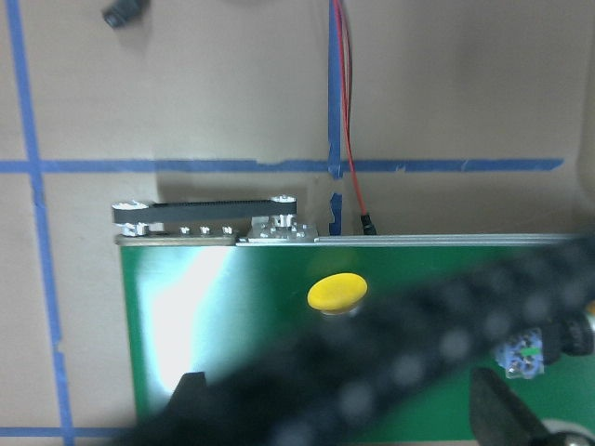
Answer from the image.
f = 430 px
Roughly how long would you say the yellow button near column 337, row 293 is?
3.8 cm
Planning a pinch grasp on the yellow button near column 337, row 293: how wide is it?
2.6 cm
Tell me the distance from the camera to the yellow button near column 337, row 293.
28.9 cm
